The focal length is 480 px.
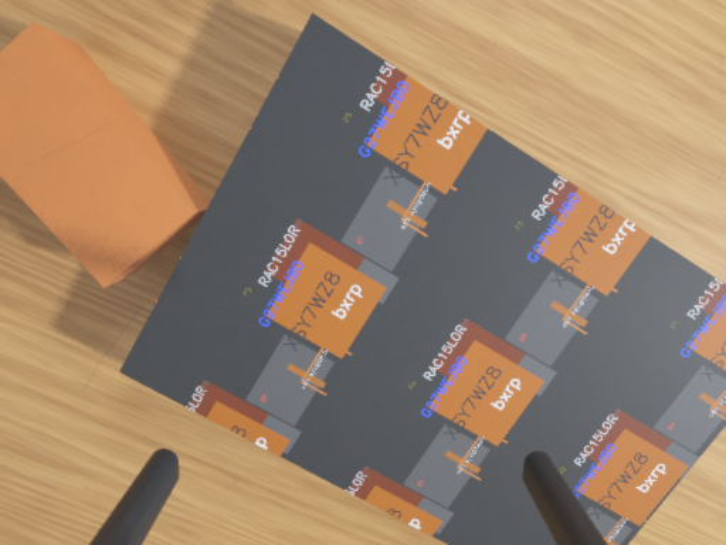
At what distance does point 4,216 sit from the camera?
195 mm

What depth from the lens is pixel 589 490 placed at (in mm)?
198

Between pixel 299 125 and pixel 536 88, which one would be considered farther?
pixel 536 88

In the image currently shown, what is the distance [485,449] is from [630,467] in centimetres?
6.0

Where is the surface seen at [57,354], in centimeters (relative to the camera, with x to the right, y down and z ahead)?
(-13.2, 3.5, 20.8)

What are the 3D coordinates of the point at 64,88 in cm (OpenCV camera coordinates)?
(-9.9, -6.1, 16.1)

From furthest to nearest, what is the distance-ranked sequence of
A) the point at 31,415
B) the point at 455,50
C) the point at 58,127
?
the point at 31,415, the point at 455,50, the point at 58,127

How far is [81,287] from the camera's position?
0.662ft

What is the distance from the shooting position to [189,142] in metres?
0.190

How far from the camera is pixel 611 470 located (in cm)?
19.6

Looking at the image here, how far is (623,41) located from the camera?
0.607 ft

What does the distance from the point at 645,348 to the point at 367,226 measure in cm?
11.7

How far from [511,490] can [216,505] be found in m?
0.133

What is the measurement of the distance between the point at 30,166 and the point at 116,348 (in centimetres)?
8.1

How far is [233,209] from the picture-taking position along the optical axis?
0.565ft

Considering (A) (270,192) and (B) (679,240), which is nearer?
(A) (270,192)

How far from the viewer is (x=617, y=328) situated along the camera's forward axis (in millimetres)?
184

